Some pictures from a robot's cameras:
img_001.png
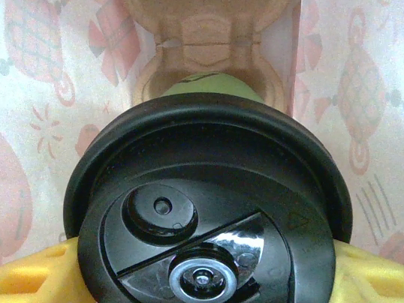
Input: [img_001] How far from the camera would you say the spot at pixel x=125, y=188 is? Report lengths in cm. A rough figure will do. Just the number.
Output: 7
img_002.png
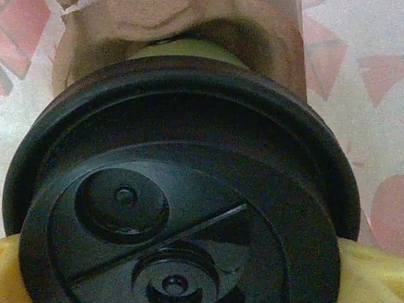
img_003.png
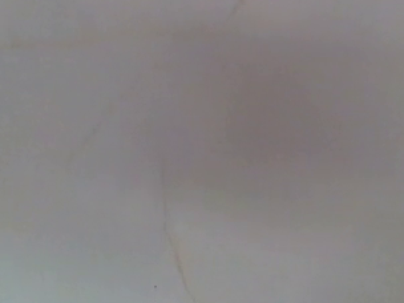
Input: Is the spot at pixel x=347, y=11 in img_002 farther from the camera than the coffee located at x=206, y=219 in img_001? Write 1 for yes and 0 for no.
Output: 1
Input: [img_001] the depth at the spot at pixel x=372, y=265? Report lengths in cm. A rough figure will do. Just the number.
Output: 7
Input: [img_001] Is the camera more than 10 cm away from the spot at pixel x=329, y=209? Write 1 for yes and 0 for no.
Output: 0
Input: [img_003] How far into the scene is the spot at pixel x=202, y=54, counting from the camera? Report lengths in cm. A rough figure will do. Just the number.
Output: 27
